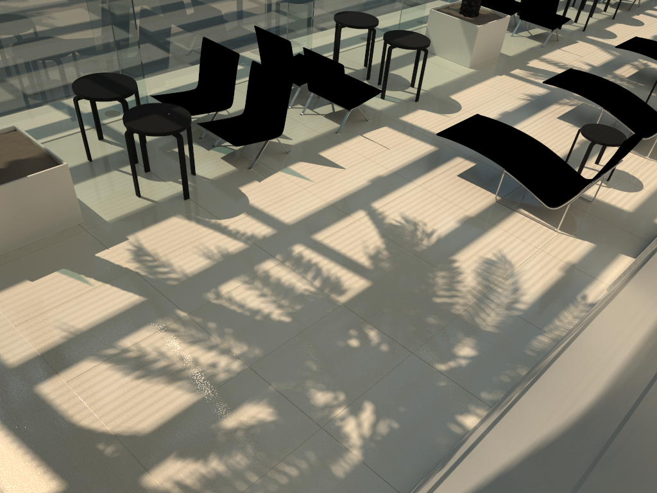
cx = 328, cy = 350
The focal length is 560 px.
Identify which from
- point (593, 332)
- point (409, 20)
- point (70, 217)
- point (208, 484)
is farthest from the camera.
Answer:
point (409, 20)

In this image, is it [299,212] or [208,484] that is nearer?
[208,484]

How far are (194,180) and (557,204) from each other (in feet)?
13.4

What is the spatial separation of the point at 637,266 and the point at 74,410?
379cm

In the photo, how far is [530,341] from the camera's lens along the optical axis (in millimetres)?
5035

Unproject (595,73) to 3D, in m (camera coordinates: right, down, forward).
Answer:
(4.70, -4.88, 9.85)

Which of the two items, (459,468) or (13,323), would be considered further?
(13,323)

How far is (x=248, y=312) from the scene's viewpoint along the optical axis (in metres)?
4.99

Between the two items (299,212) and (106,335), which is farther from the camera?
(299,212)

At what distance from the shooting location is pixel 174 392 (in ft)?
14.1

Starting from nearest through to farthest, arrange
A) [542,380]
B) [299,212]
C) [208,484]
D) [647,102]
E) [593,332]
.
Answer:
[593,332] < [542,380] < [208,484] < [299,212] < [647,102]

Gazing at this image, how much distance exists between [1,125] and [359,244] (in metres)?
4.22

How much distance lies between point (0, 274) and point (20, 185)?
0.81 metres

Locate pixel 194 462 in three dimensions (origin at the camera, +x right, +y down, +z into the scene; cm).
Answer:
(-94, 78, 391)

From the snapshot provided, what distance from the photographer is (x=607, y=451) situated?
0.30 m

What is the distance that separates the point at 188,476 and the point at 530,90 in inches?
333

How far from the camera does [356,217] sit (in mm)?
6156

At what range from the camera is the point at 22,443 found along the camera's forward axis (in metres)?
3.90

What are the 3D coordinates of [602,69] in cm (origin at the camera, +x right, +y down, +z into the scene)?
(490, -503, 1001)

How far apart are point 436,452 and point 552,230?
11.4 feet

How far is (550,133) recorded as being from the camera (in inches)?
316

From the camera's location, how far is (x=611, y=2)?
13.1 metres

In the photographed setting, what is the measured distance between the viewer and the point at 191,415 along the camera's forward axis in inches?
165
